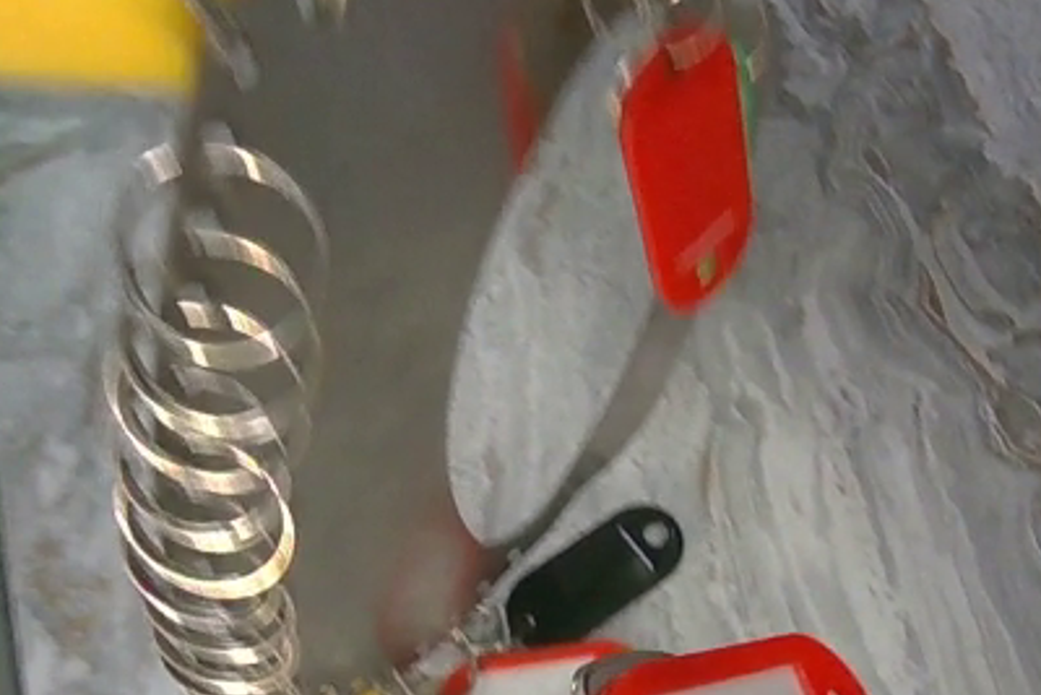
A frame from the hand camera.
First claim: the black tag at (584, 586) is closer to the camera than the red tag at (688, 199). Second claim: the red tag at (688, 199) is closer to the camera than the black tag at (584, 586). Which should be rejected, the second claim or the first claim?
the first claim
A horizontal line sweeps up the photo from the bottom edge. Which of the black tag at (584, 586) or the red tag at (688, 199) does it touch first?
the black tag
